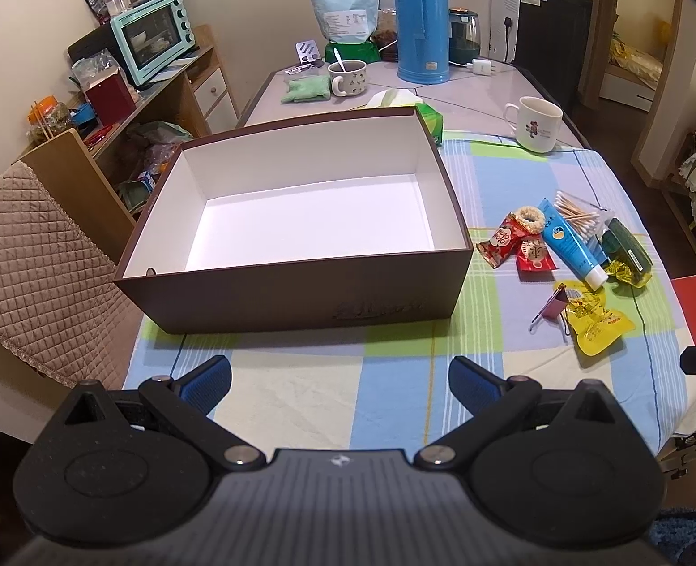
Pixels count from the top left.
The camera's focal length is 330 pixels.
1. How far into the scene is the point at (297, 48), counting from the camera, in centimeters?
Depth: 77 cm.
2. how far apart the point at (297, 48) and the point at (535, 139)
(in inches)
Looks like 27 in.
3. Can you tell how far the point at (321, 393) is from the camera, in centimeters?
I'd estimate 32 cm.
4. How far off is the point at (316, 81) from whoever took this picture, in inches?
About 27 in from the camera.
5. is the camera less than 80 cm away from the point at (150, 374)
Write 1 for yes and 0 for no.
1
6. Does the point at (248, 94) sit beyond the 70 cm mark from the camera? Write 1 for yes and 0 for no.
1
